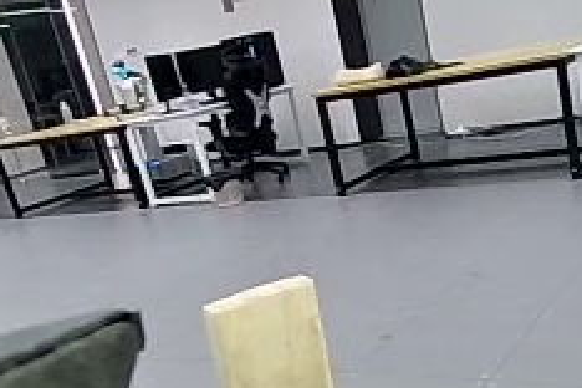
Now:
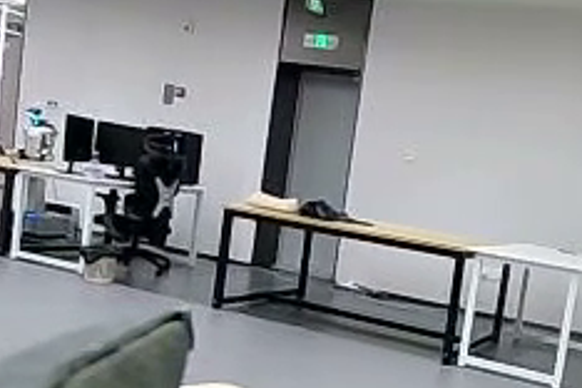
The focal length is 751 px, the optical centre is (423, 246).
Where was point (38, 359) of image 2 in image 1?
on the gripper
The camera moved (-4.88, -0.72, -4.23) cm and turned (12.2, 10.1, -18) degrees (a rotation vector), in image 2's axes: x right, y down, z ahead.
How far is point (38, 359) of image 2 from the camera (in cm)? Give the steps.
Same point in image 1: it moves with the camera, so can't triangulate
Depth by eye ≈ 7.5 cm
